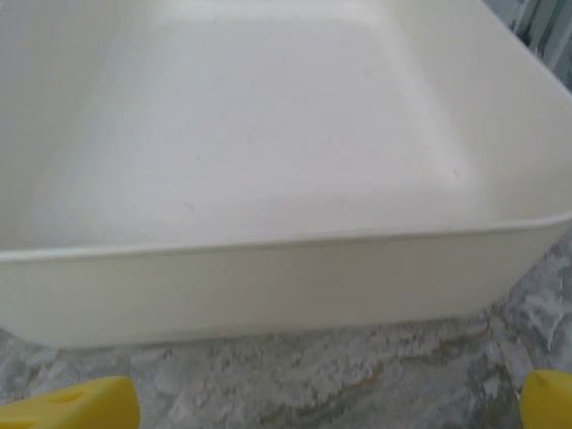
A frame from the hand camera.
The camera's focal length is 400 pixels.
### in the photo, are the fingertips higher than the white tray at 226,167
No.

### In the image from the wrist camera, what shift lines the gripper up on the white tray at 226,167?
Left by 0.059 metres, up by 0.013 metres.

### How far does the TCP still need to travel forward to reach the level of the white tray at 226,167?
0.160 metres.

